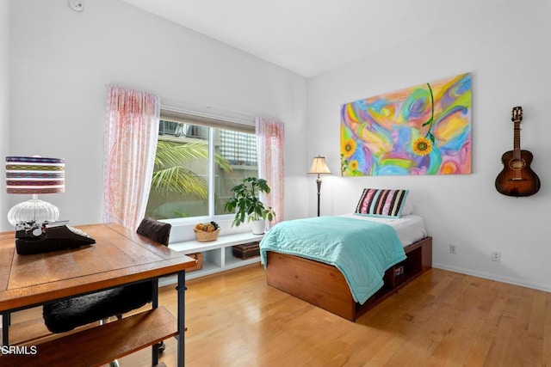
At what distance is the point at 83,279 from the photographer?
95 cm

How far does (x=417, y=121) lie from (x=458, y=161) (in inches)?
26.3

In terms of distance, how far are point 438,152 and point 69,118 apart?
3884 millimetres

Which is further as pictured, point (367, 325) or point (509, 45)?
point (509, 45)

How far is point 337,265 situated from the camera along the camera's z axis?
2041 mm

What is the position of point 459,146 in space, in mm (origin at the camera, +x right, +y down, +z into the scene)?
(2078, -419, 3059)

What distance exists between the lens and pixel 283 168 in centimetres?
428

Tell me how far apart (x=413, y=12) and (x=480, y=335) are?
308 centimetres

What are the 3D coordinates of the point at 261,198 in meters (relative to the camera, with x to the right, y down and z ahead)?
(-0.21, 0.22, 3.98)

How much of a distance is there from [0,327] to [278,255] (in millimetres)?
2151

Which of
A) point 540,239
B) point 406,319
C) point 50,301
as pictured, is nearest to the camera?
point 50,301

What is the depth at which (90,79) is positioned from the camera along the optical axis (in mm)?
2557

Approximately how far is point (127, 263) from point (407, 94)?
11.8ft

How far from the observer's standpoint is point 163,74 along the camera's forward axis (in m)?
3.01

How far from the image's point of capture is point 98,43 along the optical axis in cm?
260

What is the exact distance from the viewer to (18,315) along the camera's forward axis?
7.01ft

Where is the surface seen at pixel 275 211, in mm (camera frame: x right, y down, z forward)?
(7, 417, 4094)

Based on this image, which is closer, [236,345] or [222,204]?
[236,345]

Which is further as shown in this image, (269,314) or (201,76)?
(201,76)

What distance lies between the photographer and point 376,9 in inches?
112

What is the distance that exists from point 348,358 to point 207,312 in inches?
45.0

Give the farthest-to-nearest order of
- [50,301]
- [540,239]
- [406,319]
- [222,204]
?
[222,204]
[540,239]
[406,319]
[50,301]

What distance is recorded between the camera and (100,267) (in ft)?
3.55
